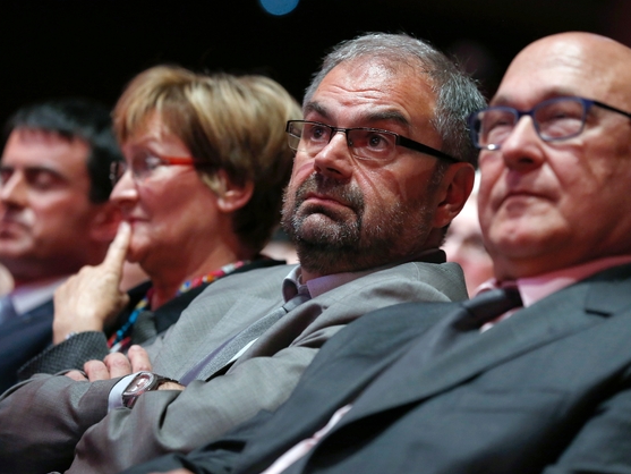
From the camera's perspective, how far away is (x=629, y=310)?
2413 millimetres

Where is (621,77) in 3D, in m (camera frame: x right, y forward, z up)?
(0.49, 2.68, 0.26)

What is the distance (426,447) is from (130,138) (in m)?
2.92

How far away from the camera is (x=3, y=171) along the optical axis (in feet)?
19.7

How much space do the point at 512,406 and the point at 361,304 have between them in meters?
0.81

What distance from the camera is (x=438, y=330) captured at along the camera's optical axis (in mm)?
2591

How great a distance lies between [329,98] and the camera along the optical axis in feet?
12.3

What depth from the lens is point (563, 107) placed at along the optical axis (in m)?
2.66

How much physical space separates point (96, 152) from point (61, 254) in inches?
15.6

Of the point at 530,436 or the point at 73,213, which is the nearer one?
the point at 530,436

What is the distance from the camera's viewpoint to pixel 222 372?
133 inches

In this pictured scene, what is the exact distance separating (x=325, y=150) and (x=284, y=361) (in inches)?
29.9

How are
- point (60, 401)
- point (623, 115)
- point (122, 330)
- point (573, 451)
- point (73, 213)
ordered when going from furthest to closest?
point (73, 213)
point (122, 330)
point (60, 401)
point (623, 115)
point (573, 451)

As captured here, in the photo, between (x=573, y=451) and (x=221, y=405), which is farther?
(x=221, y=405)

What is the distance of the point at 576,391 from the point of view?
224 cm

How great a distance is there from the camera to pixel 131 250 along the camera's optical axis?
195 inches

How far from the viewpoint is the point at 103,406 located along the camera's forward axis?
3243mm

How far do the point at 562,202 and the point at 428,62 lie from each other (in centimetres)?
122

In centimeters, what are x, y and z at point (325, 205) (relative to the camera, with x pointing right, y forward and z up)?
(2, 354, 7)

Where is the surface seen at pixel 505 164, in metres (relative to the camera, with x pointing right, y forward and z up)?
(0.32, 2.76, 0.12)

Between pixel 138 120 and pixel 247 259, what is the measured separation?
21.1 inches

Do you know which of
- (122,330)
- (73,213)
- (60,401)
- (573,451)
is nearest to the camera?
(573,451)

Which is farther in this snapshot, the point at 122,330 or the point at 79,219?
the point at 79,219
